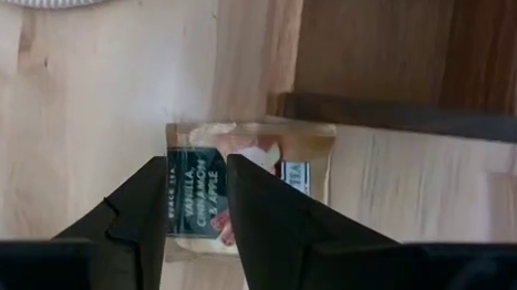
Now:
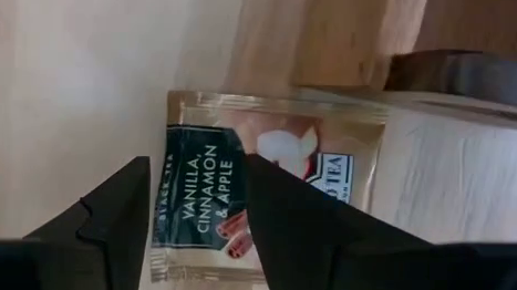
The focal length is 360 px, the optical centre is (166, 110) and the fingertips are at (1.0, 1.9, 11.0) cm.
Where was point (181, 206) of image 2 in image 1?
[183, 206]
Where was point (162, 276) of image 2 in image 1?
[174, 259]
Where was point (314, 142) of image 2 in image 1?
[278, 154]
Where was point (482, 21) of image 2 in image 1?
[398, 50]
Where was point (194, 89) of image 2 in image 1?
[185, 120]
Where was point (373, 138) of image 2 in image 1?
[326, 148]
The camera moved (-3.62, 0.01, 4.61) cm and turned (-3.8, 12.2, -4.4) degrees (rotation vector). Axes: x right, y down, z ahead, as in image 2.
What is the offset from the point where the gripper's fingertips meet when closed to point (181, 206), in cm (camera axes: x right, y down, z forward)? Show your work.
Match in image 1: (183, 206)
Lens distortion: small
With the camera's turn undone = (183, 206) rotated by (3.8, -12.2, 4.4) degrees = (100, 180)
Disparity in x = 100 - 181 = -81 px
Pixels from centre = 100 - 166 = -66 px
Depth = (focal length * move right - pixels from centre * move ahead) / disparity = (360 * (-3.62) - (-66) * 4.61) / (-81) = (-1303.2 - (-304.26)) / (-81) = -998.94 / (-81) = 12.3 cm
Right of the camera = (x - centre x) * depth / focal length = (181 - 166) * 12.3 / 360 = 0.5 cm
Down from the camera = (y - centre y) * depth / focal length = (206 - 110) * 12.3 / 360 = 3.3 cm
Offset = (right, down, depth) - fingertips = (0.5, 3.3, 12.3) - (1.0, 1.9, 11.0) = (-0.5, 1.4, 1.3) cm
Between the fingers? maybe
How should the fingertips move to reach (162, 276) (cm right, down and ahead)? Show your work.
Match in image 1: (174, 259)
Lens distortion: small
With the camera's turn undone = (174, 259) rotated by (3.8, -12.2, 4.4) degrees = (87, 232)
Disparity in x = 87 - 162 = -75 px
Pixels from centre = 87 - 166 = -79 px
Depth = (focal length * move right - pixels from centre * move ahead) / disparity = (360 * (-3.62) - (-79) * 4.61) / (-75) = (-1303.2 - (-364.19)) / (-75) = -939.01 / (-75) = 12.5 cm
Right of the camera = (x - centre x) * depth / focal length = (162 - 166) * 12.5 / 360 = -0.1 cm
Down from the camera = (y - centre y) * depth / focal length = (276 - 110) * 12.5 / 360 = 5.8 cm
Offset = (right, down, depth) - fingertips = (-0.1, 5.8, 12.5) - (1.0, 1.9, 11.0) = (-1.1, 3.9, 1.5) cm
Between the fingers? no
